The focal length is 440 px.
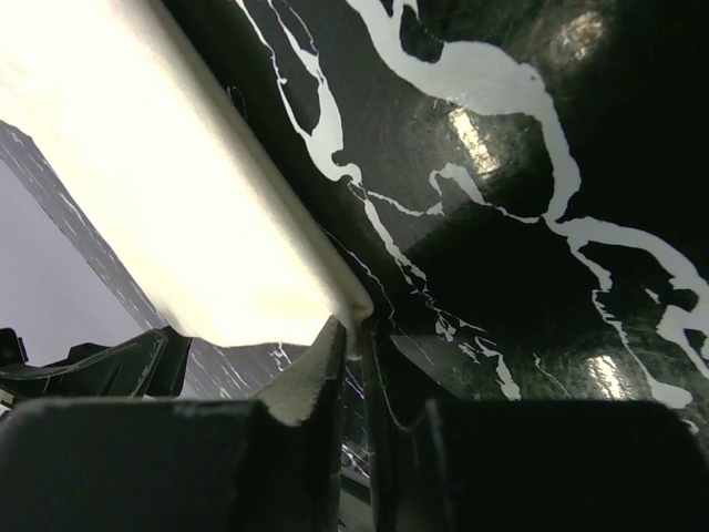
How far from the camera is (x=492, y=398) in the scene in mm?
127

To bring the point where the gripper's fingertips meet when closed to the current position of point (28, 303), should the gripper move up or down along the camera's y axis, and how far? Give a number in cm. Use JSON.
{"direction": "down", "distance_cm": 2.9}

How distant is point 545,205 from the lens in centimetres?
7.8

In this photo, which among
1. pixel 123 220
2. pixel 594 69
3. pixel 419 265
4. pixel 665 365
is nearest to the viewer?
pixel 594 69

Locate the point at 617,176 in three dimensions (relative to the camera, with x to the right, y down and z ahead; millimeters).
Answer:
(40, -15, 67)

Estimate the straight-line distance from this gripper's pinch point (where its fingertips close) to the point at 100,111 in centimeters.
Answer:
12.9

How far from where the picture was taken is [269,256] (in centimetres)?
14.6

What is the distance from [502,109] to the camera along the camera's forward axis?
0.073m

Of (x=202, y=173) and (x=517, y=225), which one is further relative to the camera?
(x=202, y=173)

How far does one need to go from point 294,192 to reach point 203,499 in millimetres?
110

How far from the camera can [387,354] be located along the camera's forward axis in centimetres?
10.8

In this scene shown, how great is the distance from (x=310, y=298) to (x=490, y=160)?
0.081 meters

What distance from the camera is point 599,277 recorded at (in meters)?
0.080

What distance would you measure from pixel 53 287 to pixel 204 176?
658 mm

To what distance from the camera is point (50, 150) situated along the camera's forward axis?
25.7 centimetres

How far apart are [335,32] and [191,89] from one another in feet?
0.172

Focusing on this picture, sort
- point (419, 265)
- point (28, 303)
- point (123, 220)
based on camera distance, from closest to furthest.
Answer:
point (419, 265) → point (123, 220) → point (28, 303)

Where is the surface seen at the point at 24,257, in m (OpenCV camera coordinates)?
(-0.497, -0.019, 0.638)

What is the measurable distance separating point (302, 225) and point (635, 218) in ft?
0.285

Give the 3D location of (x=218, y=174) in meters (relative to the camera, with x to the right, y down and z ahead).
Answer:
(-0.044, -0.030, 0.134)

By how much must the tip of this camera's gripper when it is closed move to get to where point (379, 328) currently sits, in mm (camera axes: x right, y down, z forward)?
(8, -2, -19)

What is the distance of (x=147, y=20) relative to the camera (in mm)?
114

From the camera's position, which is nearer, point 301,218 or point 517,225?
point 517,225

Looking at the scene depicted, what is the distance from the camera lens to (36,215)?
64.4 centimetres

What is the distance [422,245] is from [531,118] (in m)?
0.043

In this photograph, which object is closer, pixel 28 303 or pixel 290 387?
pixel 290 387

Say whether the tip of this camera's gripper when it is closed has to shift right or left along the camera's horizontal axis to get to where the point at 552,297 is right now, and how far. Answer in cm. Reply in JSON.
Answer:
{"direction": "right", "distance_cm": 4.2}
